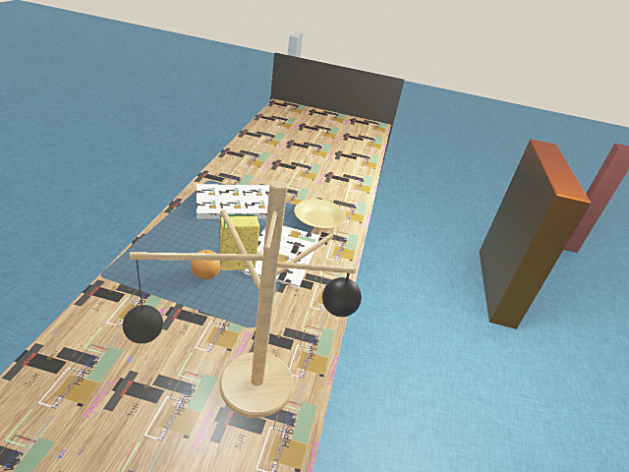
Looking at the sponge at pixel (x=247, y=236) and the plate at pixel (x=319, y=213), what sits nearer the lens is the sponge.
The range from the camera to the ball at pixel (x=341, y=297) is 0.61 m.
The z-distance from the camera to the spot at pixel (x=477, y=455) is 1.51 m.
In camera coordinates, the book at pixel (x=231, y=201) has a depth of 1.29 m.
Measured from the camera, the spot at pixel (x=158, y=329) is 0.65 m away.
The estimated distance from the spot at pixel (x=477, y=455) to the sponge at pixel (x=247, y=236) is 1.22 m.
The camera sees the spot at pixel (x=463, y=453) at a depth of 1.51 m.
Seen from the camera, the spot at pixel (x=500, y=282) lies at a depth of 2.02 m.
